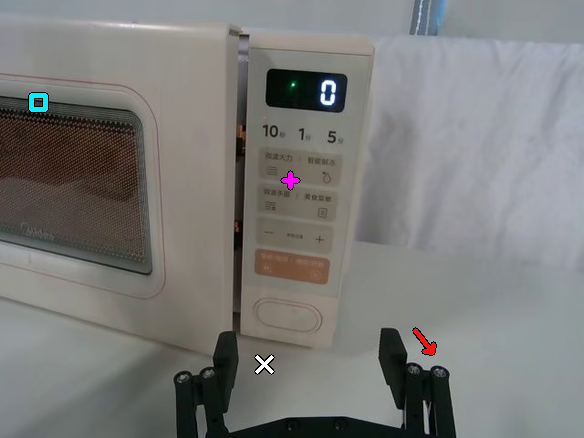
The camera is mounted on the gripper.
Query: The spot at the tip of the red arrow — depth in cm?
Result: Around 33.1 centimeters
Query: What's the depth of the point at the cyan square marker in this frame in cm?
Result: Around 24.8 centimeters
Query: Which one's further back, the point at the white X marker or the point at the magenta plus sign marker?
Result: The point at the white X marker
